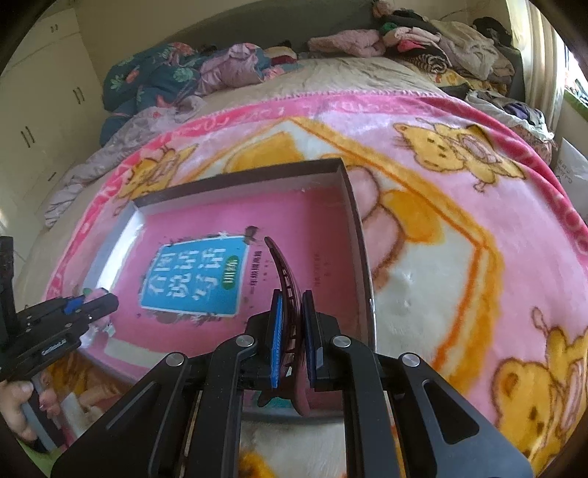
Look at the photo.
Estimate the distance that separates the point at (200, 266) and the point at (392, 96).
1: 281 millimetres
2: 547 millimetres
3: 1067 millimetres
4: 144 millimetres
2
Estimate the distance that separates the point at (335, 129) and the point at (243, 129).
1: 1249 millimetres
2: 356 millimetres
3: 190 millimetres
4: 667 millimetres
3
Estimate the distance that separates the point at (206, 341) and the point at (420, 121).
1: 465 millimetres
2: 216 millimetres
1
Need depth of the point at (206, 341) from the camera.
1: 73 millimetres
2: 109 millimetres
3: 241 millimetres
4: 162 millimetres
4
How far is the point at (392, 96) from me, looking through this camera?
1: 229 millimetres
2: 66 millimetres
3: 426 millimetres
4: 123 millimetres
3
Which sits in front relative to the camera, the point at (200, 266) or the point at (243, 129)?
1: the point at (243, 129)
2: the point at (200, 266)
2
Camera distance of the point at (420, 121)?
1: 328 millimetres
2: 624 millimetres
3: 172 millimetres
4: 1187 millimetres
1
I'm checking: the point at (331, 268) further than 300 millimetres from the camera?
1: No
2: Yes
1
